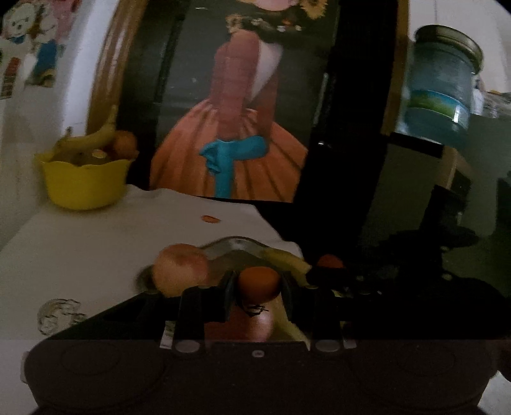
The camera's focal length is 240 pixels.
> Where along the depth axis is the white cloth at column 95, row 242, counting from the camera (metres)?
0.289 m from the camera.
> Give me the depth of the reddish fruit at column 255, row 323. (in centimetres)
16.4 cm.
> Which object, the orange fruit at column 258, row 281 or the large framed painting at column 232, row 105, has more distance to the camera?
The large framed painting, by depth.
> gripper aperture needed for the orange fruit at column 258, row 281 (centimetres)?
2.6 cm or so.
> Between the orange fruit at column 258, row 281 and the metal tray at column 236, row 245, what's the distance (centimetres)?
Roughly 23.0 cm.
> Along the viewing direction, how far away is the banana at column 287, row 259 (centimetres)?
It's roughly 28.5 cm from the lens.
